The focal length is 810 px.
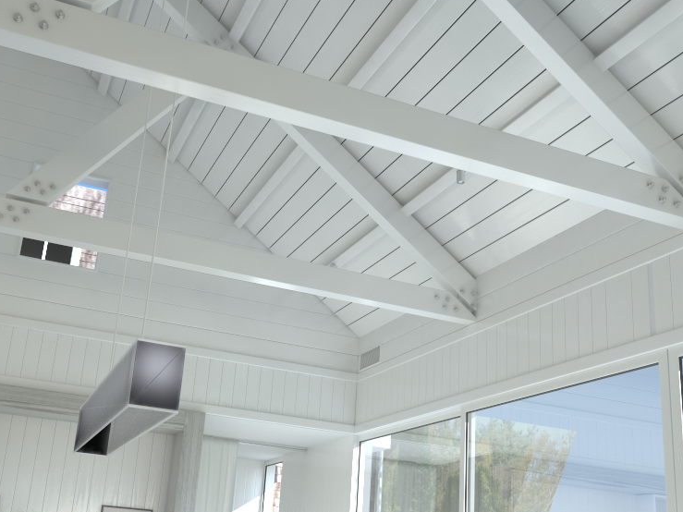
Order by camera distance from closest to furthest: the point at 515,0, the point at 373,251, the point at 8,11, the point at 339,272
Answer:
the point at 8,11 → the point at 515,0 → the point at 339,272 → the point at 373,251

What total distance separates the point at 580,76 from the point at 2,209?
377 centimetres

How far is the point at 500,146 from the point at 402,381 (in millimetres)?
3852

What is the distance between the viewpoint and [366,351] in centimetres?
862

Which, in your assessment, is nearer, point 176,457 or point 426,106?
point 426,106

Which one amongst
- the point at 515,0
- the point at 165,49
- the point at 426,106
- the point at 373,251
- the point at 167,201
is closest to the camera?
the point at 165,49

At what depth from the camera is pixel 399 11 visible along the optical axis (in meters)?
5.52

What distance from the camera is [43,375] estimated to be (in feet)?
24.3

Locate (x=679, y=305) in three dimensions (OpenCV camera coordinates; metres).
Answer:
(1.95, 0.29, 4.80)

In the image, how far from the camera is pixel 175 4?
6531mm

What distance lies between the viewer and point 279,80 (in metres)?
3.89

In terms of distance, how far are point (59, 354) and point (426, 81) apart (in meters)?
4.24

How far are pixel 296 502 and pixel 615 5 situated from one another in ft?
22.7

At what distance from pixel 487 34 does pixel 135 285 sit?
14.3 feet

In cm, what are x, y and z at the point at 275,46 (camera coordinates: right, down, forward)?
(-52, -163, 649)

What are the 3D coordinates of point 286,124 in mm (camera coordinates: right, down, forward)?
(-443, -1054, 6648)

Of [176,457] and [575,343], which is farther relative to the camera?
[176,457]

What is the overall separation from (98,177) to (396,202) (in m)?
3.25

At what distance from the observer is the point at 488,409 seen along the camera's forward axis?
21.0 ft

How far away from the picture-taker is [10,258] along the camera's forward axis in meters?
7.61

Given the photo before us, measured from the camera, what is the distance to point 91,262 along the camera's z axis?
37.5 ft

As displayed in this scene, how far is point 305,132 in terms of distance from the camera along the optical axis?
6.66m

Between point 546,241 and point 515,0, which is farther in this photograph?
point 546,241
